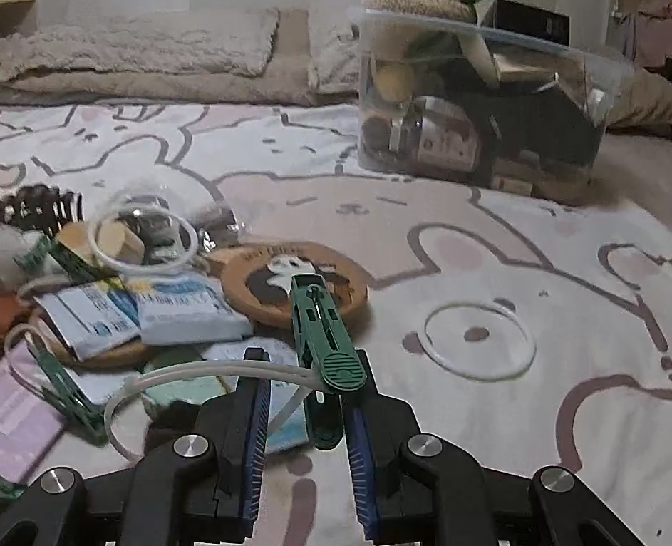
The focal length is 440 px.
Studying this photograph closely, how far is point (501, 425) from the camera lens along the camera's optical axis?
215 mm

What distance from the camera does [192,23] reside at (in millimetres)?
913

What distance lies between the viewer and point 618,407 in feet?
0.72

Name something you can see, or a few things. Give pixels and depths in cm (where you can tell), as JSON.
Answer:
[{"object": "clear plastic storage container", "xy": [598, 95]}, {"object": "thin white ring", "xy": [477, 341]}, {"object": "cartoon-bear bedspread", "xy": [623, 366], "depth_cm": 25.3}, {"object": "dark green plastic clothespin", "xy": [321, 331], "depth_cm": 12.1}, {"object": "lilac booklet", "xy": [11, 420], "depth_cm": 17.4}]

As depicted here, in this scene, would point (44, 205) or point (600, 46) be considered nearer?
point (44, 205)

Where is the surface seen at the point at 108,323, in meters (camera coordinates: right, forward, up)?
(-0.131, 0.230, -0.031)

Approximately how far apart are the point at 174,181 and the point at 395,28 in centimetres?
32.1

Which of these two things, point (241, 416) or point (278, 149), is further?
point (278, 149)

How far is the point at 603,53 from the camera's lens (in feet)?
3.65

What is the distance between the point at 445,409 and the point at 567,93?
17.18 inches

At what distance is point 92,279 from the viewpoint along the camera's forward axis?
26.6 cm

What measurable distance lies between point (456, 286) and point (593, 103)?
34.3cm

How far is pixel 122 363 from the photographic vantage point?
218 mm

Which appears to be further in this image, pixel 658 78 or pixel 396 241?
pixel 658 78

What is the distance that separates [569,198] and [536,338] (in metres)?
0.34

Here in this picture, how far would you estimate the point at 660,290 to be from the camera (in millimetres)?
338

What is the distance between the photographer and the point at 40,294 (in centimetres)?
23.4

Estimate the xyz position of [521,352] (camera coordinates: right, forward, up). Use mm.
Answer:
(122, 269, -53)
